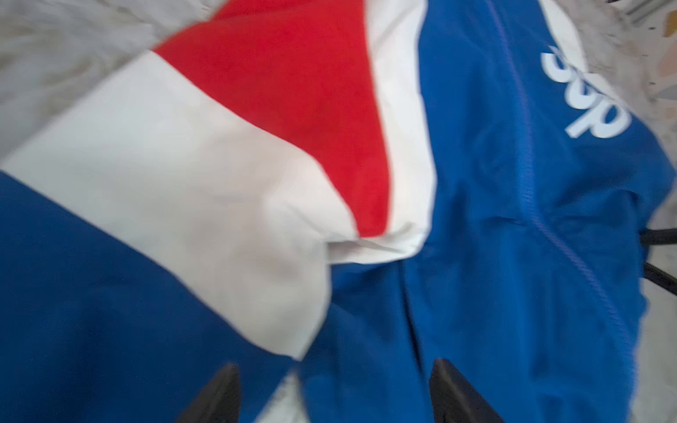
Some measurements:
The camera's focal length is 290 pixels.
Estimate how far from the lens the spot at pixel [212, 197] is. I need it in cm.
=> 14.7 cm
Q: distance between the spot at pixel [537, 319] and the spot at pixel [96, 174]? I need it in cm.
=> 25.9 cm
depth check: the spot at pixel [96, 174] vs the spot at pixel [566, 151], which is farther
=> The spot at pixel [566, 151]
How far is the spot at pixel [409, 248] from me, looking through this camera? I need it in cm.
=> 17.3 cm
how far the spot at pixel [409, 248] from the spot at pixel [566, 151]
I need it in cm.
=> 16.3 cm
